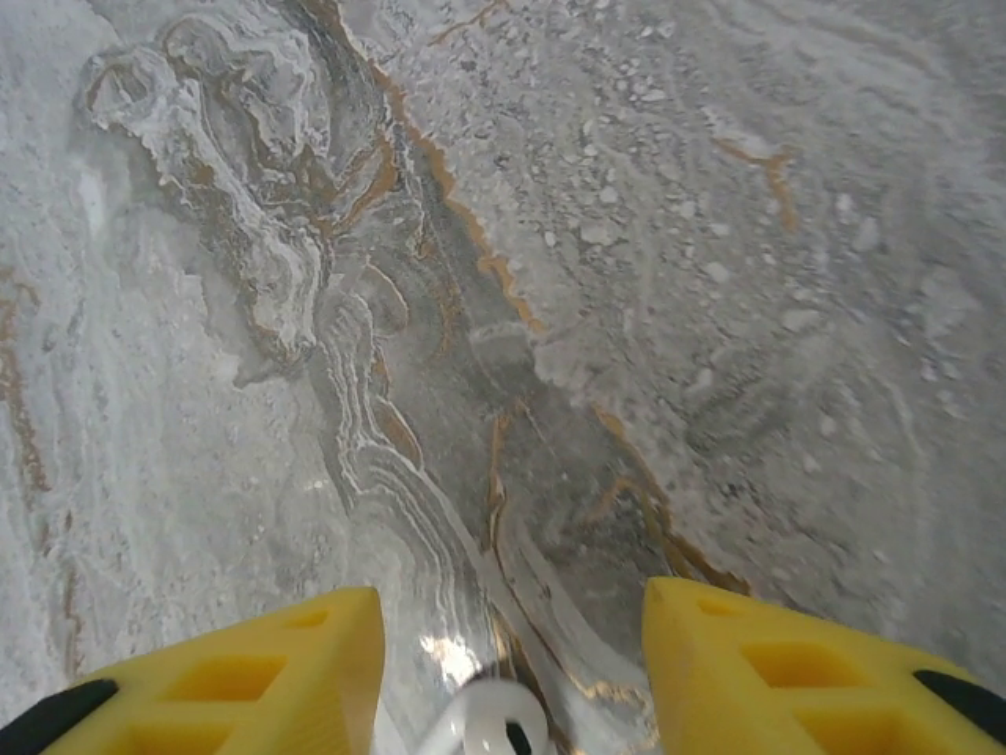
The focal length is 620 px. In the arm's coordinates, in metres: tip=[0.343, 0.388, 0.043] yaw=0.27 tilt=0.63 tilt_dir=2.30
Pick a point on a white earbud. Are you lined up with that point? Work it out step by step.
White earbud: at (494, 727)
Going straight down, the gripper lands at: (548, 580)
Offset right in the image ~ -0.006 m
Offset up in the image ~ -0.022 m
Image right, in the arm's axes = (cos(yaw), sin(yaw)) = (cos(0.27), sin(0.27)) = (0.964, 0.267)
Image up, in the arm's axes = (-sin(yaw), cos(yaw)) = (-0.267, 0.964)
Move = offset right * image right + offset up * image up = -0.006 * (0.964, 0.267) + (-0.022) * (-0.267, 0.964) = (0.000, -0.023) m
New position = tip + move = (0.343, 0.388) + (0.000, -0.023) = (0.343, 0.365) m
Length of the move = sqrt(0.000**2 + (-0.023)**2) = 0.023 m
Lined up (within 0.02 m)? 0.023 >= 0.02, so no
